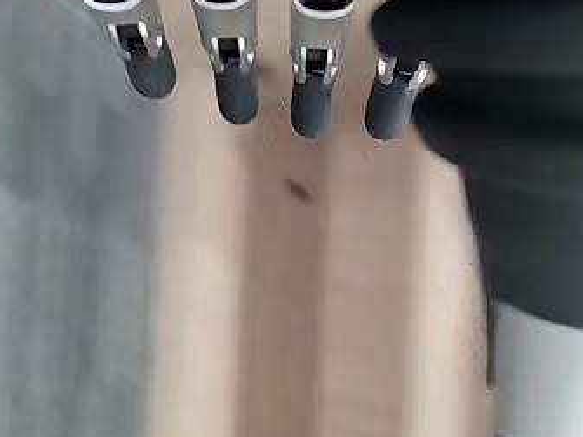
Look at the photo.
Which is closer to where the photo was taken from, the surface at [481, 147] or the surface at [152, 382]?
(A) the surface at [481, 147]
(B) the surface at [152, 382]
(A)

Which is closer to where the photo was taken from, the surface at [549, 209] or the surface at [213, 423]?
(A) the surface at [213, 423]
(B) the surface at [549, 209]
(B)

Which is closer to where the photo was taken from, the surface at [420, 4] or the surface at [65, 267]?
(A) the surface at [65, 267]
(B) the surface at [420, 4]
(B)

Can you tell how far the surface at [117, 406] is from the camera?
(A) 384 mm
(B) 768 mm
(B)

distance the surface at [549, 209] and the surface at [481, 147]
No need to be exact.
10 mm

